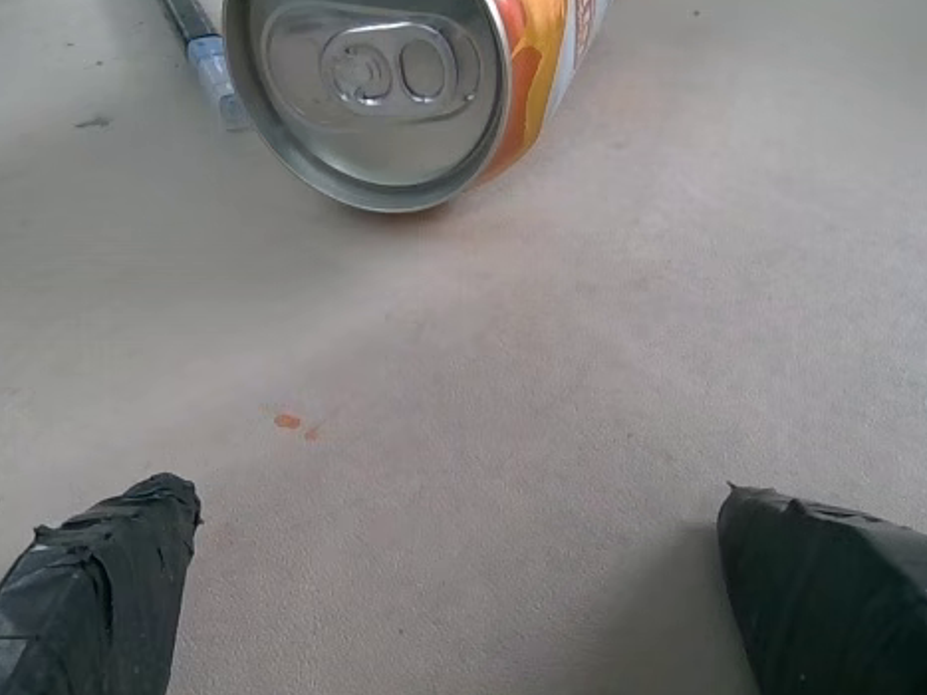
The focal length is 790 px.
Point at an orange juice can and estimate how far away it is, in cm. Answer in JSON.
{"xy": [399, 88], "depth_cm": 12.5}
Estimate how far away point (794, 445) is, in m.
0.11
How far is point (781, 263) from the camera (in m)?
0.13
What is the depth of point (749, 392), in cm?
11.6
